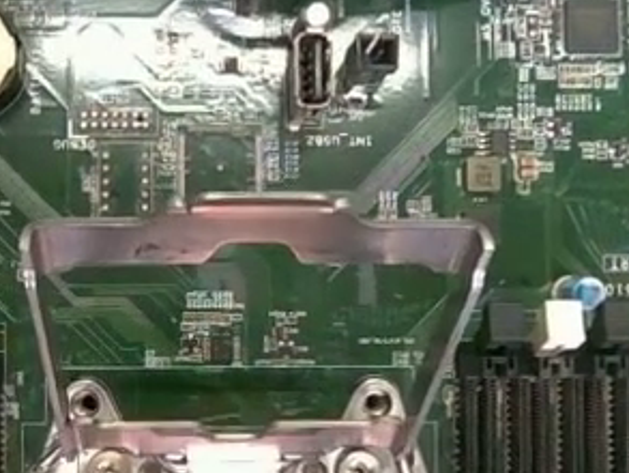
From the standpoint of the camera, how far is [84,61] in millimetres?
166

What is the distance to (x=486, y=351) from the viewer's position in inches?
6.55

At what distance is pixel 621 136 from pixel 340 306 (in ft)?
0.22

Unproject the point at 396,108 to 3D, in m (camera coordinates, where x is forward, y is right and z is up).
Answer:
(0.175, 0.015, 0.025)

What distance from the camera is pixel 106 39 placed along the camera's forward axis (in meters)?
0.17

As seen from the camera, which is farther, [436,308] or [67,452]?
[436,308]

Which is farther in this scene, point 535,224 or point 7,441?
point 535,224

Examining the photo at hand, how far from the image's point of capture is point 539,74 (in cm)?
18.0

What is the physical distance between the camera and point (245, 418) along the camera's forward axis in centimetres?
16.2

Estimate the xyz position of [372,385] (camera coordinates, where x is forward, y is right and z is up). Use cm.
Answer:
(16.6, 1.1, -2.9)

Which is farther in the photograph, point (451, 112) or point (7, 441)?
point (451, 112)

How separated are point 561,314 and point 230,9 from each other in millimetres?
85

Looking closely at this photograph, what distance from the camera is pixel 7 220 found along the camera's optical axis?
0.16 metres

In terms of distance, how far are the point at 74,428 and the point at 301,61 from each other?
0.08 meters

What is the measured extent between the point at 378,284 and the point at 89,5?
0.08 meters

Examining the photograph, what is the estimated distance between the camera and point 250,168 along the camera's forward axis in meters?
0.17

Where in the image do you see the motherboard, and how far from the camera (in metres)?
[153,52], 0.168 metres

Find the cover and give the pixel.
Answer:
(247,231)

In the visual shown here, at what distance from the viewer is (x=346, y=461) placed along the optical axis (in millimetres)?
160
